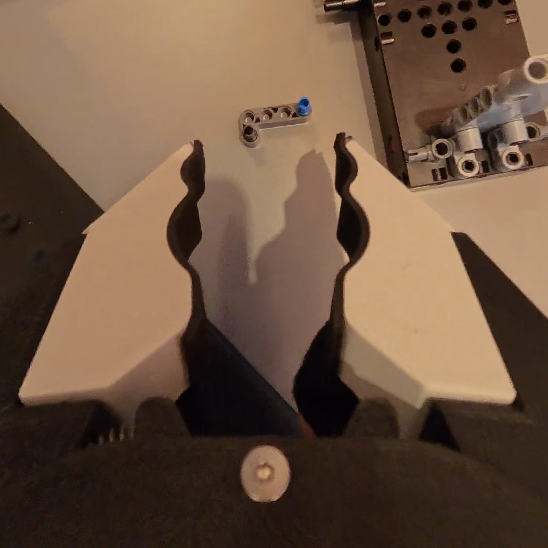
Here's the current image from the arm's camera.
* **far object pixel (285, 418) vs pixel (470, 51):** pixel (285, 418)
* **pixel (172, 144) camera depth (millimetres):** 181
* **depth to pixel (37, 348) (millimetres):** 71
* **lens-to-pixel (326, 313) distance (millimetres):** 187
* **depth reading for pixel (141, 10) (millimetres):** 175
